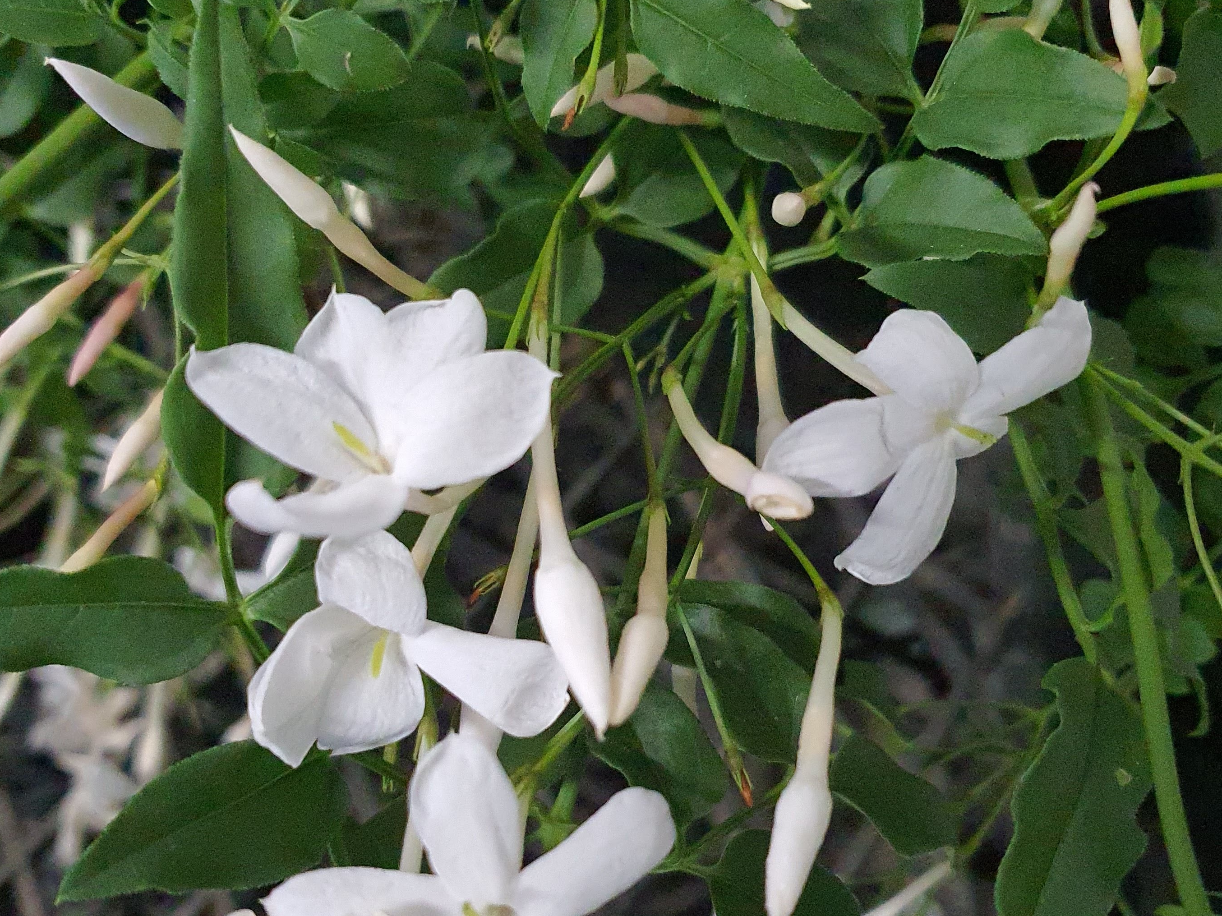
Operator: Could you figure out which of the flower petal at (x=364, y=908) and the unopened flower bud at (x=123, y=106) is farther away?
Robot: Farther: the unopened flower bud
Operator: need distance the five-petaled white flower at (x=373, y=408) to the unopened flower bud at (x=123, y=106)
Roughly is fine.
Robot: The distance is about 2 inches.
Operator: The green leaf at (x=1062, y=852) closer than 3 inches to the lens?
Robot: nope
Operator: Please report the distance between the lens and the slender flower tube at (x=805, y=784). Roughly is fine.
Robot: Its depth is about 4 inches.
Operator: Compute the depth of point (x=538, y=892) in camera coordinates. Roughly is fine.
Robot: About 4 inches from the camera.
